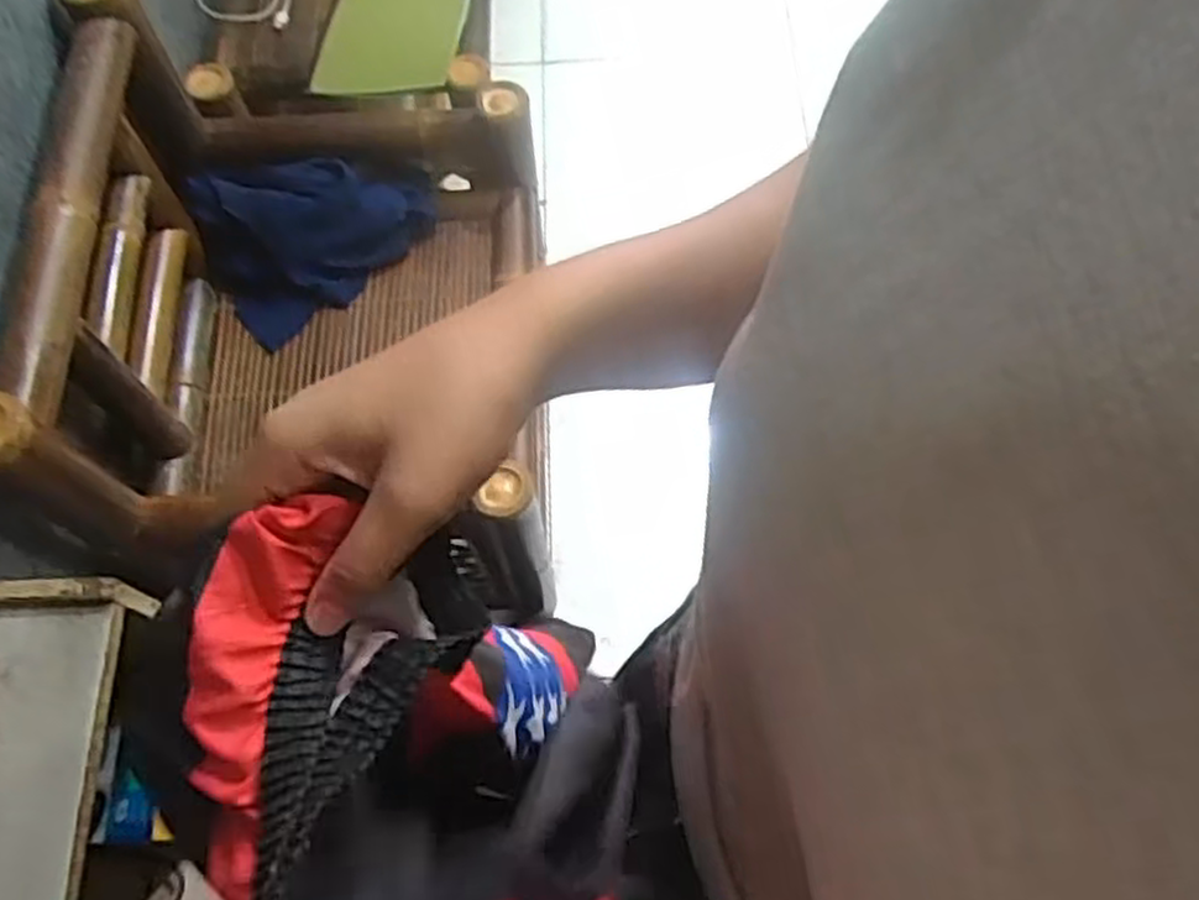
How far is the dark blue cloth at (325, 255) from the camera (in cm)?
120.5
